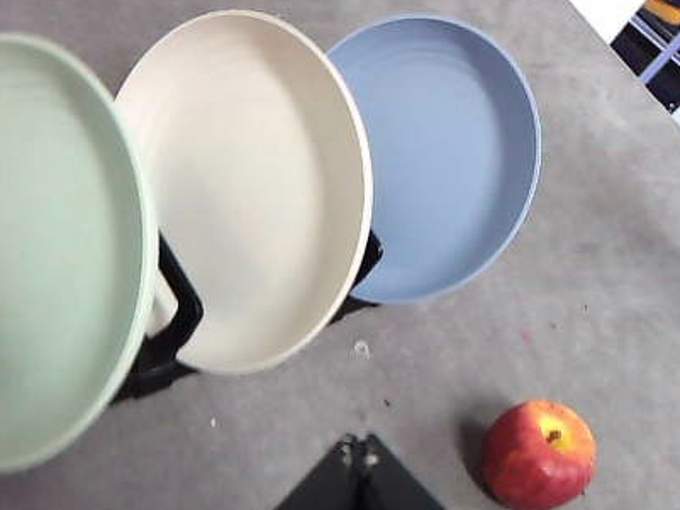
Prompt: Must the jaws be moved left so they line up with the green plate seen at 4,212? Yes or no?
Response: Yes.

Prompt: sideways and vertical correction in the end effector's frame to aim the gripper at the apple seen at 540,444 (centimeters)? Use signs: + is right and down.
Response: +11.8, +18.9

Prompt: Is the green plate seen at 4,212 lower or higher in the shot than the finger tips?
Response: Higher.

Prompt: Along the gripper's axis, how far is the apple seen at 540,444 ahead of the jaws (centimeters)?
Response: 32.4

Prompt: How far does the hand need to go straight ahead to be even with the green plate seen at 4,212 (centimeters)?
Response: 26.5

